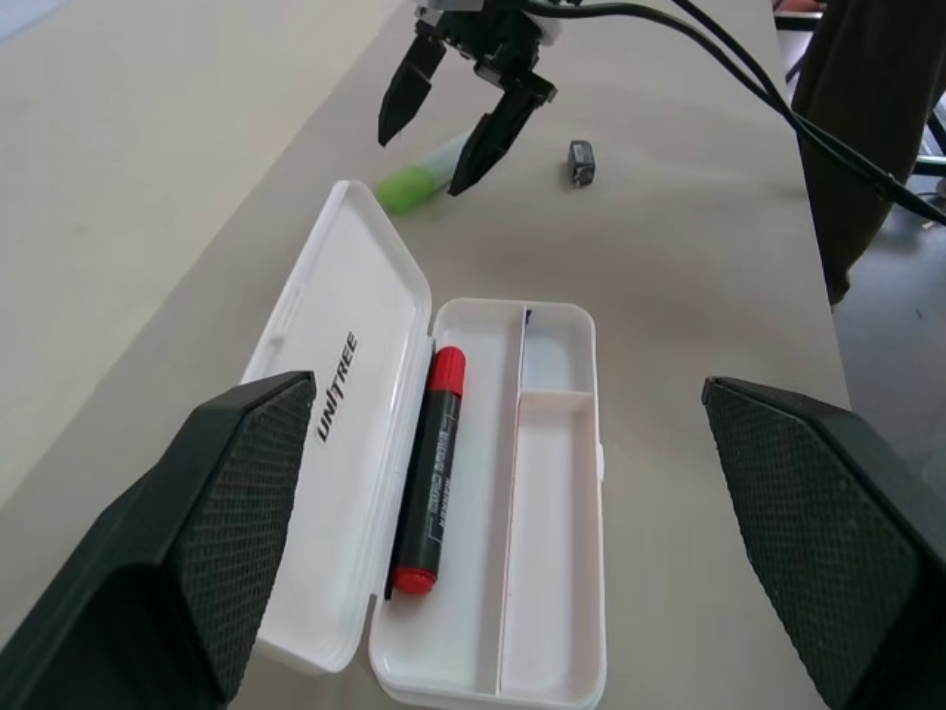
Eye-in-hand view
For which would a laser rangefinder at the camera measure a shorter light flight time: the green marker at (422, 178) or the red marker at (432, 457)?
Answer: the red marker
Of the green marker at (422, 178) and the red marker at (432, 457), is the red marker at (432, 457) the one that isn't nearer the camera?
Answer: no
